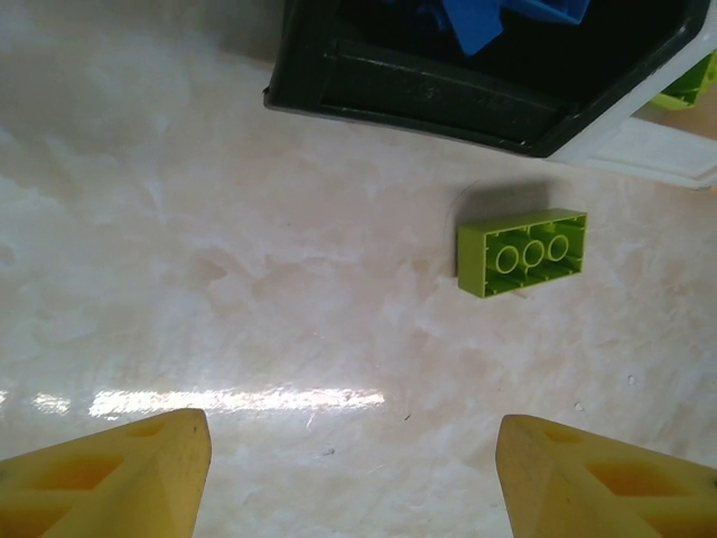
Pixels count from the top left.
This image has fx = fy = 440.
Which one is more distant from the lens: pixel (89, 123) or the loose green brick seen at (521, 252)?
the loose green brick seen at (521, 252)
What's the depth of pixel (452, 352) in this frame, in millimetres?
233 millimetres
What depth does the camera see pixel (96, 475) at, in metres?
0.071 metres
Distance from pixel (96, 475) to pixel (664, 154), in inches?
9.6 inches
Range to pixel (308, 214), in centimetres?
18.2 centimetres
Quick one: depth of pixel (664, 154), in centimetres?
20.0 centimetres
